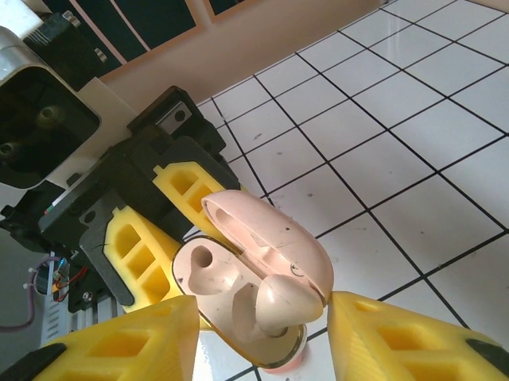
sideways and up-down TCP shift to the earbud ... 0.008 m to the right; 0.006 m up
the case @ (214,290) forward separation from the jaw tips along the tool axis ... 0.014 m
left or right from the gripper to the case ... Left
